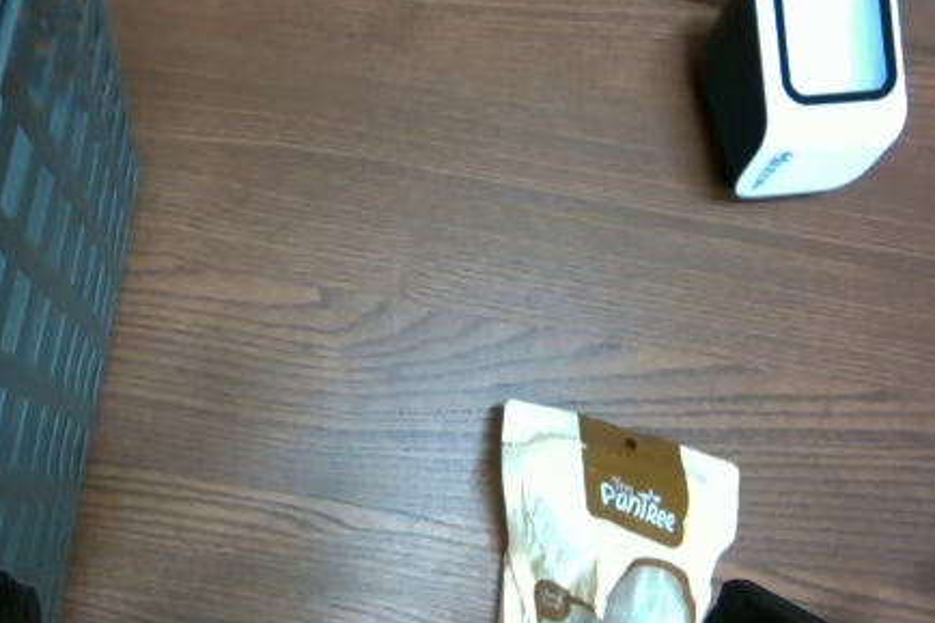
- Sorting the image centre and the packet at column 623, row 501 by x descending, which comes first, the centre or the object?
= the object
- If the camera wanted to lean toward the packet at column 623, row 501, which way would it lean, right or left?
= right
